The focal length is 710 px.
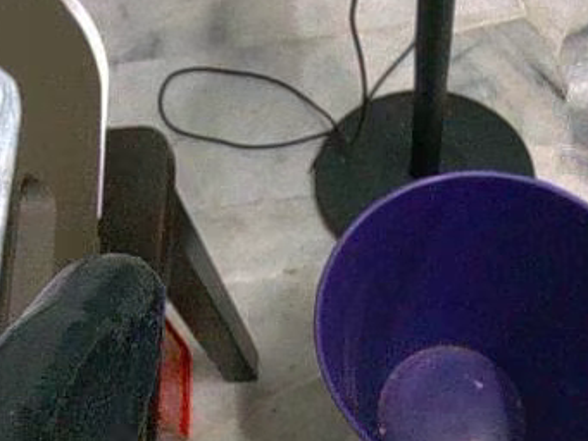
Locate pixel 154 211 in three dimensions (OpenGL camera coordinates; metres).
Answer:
(-0.088, 0.005, -0.449)

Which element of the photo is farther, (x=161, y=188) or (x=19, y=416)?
(x=161, y=188)

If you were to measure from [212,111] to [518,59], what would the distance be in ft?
1.499

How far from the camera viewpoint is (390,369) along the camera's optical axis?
0.804 meters

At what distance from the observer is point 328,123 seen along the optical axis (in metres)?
1.010

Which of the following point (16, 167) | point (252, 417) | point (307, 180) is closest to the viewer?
point (16, 167)

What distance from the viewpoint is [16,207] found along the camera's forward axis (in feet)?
0.881

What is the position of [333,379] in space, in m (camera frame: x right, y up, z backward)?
(0.030, -0.121, -0.522)

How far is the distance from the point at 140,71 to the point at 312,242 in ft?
1.301

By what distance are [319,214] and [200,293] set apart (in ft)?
1.074

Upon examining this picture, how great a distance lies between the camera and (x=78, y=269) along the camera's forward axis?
0.094 meters

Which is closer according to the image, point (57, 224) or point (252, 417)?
point (57, 224)

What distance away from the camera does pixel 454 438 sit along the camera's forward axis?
76.3cm

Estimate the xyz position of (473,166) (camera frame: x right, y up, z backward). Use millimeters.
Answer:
(238, 71, -924)

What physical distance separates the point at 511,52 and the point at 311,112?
0.316 metres

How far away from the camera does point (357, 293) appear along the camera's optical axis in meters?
0.638

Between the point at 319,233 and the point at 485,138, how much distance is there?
260 millimetres

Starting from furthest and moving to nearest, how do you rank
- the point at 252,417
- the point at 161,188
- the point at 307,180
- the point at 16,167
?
the point at 307,180 > the point at 252,417 > the point at 161,188 > the point at 16,167

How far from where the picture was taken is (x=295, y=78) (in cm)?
105.6

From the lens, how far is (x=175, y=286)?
620 millimetres

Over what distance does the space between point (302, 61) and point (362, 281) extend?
20.75 inches

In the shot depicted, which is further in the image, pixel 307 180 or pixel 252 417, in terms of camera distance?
pixel 307 180

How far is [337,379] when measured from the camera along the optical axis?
21.62 inches
